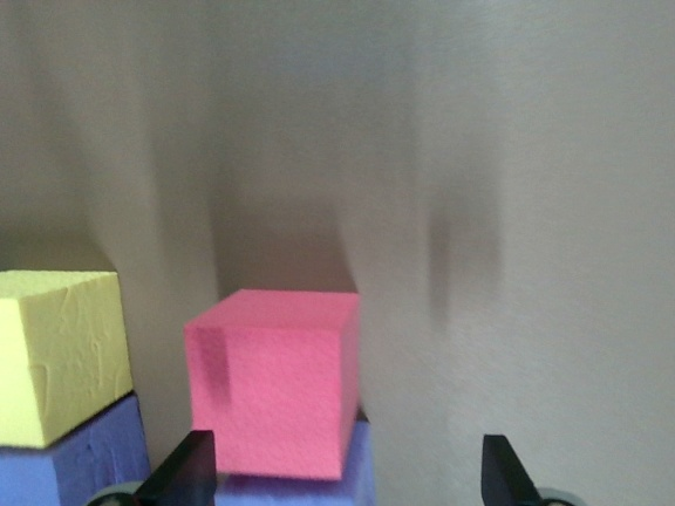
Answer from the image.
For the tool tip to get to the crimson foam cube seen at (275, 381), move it 2.6 cm to the left, 2.8 cm up and 0.0 cm forward.
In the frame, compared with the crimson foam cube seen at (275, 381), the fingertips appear lower.
